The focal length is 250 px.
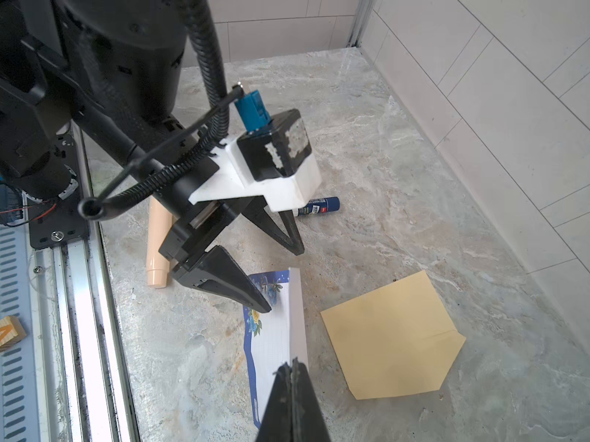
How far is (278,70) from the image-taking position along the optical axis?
0.65 meters

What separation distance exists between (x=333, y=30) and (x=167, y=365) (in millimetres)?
867

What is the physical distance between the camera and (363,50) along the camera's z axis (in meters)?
0.78

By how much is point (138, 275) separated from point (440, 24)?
76.6 centimetres

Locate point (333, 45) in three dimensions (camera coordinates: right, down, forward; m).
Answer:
(0.114, -0.496, 0.791)

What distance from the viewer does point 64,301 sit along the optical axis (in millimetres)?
336

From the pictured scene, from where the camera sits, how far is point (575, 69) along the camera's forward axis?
418 millimetres

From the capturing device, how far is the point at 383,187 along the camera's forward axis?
1.770 ft

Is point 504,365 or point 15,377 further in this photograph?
point 504,365

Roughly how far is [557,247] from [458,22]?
0.47 meters

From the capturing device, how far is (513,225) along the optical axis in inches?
21.09

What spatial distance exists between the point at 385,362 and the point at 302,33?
0.79 meters

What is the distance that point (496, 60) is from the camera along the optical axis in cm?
50.4

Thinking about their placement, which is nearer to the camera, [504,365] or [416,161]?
[504,365]

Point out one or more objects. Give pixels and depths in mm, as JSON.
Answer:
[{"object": "envelope", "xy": [390, 340], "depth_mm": 397}]

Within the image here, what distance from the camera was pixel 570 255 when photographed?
1.525 ft

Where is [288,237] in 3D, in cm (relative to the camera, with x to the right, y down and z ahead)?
(-0.7, 1.7, 26.2)

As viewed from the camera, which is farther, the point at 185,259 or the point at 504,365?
the point at 504,365
